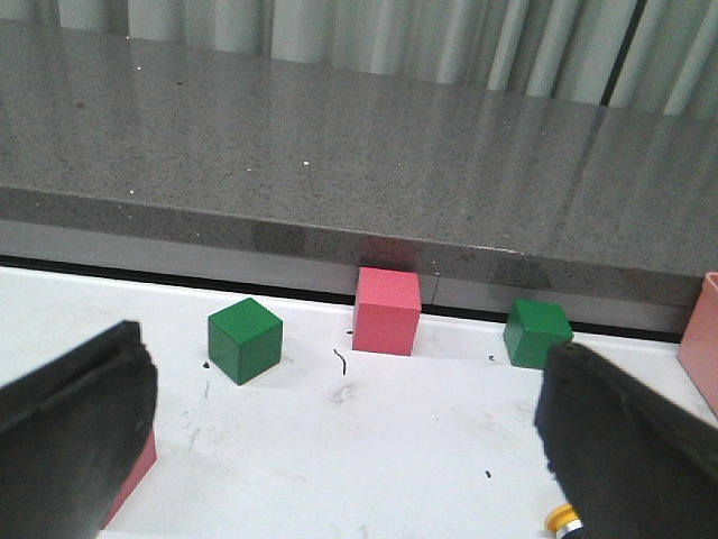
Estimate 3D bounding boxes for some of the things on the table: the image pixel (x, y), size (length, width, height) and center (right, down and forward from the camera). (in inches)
- green cube: [245, 338], [1.9, 1.9, 1.9], [-4.0, 2.7, 19.6] in

